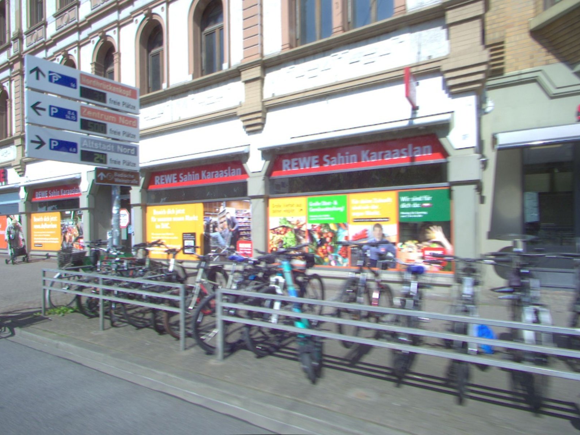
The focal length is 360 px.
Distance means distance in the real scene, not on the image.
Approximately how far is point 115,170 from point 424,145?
20.7 feet

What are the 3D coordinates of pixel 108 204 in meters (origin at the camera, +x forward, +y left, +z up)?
(13.29, 6.97, 0.48)

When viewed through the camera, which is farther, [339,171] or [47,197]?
[47,197]

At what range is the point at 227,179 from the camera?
9.74m

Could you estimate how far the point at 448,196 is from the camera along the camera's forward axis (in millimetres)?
7118

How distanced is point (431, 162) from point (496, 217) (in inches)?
79.5

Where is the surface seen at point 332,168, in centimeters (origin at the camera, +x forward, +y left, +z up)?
(825, -97, 108)

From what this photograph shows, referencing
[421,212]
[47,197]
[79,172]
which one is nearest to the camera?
[421,212]

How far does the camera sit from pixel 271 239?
9.06 metres

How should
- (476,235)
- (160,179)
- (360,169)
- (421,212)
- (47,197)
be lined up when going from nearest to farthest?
1. (476,235)
2. (421,212)
3. (360,169)
4. (160,179)
5. (47,197)

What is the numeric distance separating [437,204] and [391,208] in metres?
0.88

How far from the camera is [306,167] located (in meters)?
8.56

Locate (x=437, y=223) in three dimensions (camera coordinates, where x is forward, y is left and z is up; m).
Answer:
(7.21, -2.90, -0.12)

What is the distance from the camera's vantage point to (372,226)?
7837mm

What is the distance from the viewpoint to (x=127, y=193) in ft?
45.6

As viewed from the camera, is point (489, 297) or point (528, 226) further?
point (528, 226)

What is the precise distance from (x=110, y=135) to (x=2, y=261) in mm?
10075

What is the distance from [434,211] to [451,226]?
408mm

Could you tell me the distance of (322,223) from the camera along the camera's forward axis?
27.5 feet

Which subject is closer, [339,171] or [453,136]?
[453,136]

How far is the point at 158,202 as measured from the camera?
1181 centimetres

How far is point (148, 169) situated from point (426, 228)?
8.30m

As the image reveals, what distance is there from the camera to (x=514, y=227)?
773 centimetres
